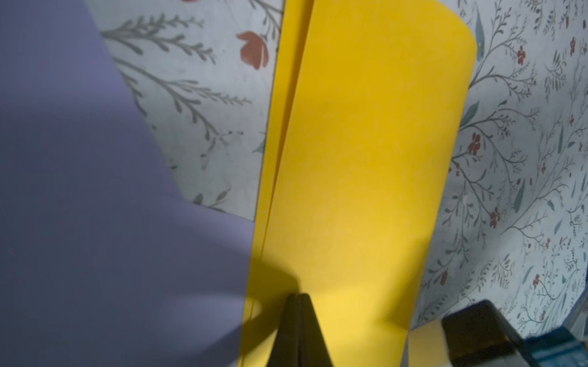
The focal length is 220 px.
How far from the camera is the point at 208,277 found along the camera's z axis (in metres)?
0.079

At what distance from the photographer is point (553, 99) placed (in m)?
0.215

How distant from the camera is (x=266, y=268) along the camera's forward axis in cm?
8.9

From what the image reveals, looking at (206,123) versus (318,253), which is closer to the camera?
(206,123)

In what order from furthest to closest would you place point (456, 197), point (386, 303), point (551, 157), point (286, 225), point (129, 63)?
point (551, 157), point (456, 197), point (386, 303), point (286, 225), point (129, 63)

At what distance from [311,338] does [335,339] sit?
0.179 ft

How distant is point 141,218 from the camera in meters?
0.067

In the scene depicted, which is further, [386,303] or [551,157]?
[551,157]

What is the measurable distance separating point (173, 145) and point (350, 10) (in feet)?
0.273

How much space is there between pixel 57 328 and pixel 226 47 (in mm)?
92

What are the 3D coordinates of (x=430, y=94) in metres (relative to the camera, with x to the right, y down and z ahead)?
(0.074, -0.045, 0.117)

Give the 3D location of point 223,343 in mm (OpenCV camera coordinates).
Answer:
(-28, 58, 85)

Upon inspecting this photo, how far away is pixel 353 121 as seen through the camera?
95 mm

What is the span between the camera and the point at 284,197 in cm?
8.7

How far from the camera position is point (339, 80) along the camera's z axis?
8.9 centimetres

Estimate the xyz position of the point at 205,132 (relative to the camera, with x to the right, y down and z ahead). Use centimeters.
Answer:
(-3.0, -1.6, 7.3)

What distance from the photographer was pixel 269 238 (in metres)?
0.087

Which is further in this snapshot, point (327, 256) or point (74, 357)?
point (327, 256)

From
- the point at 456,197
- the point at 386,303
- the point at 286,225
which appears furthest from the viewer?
the point at 456,197

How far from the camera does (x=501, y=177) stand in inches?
7.16

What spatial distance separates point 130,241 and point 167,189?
18 millimetres

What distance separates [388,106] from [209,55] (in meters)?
0.079

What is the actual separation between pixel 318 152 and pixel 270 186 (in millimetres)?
24
